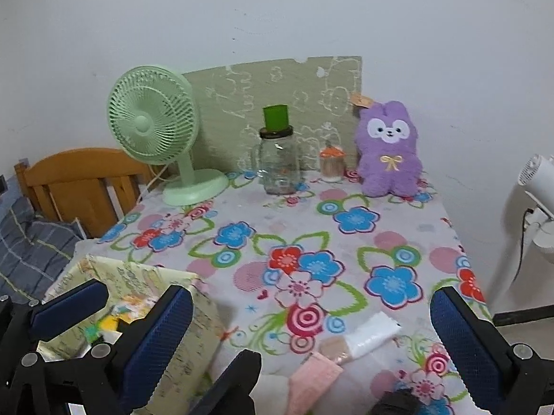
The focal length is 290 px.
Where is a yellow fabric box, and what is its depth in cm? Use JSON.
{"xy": [202, 337], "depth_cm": 26.5}
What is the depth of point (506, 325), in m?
1.001
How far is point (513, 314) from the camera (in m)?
0.964
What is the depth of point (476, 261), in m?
0.840
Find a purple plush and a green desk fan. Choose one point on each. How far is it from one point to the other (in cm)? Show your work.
Purple plush: at (389, 152), depth ~ 57.8 cm
Green desk fan: at (152, 128), depth ~ 49.7 cm
Gap across the image ~ 47.2 cm
Depth gap = 57.8 - 49.7 = 8.1 cm
Straight-line distance = sqrt(gap across the image**2 + depth gap**2) = sqrt(47.2**2 + 8.1**2) = 47.9 cm
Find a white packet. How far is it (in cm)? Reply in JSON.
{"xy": [373, 332], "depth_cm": 29.6}
